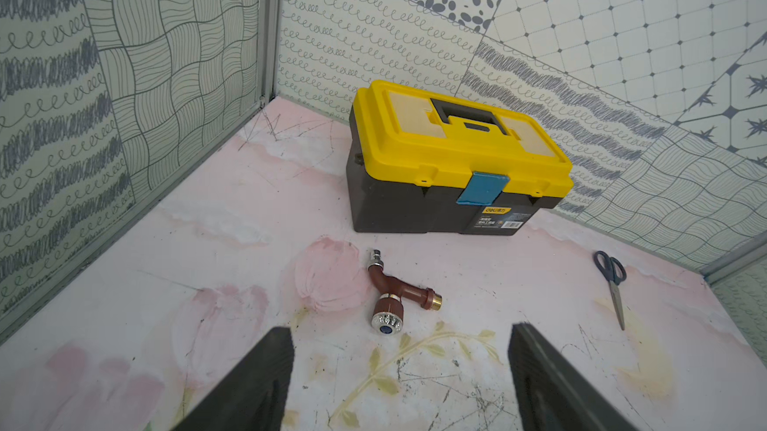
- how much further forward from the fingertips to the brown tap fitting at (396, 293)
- The remaining forward travel before the fingers are even with the brown tap fitting at (396, 293) is 8.9 inches.
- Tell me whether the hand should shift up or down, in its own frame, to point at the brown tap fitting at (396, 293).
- To aim directly at the brown tap fitting at (396, 293), the end effector must shift, in its own frame, down.
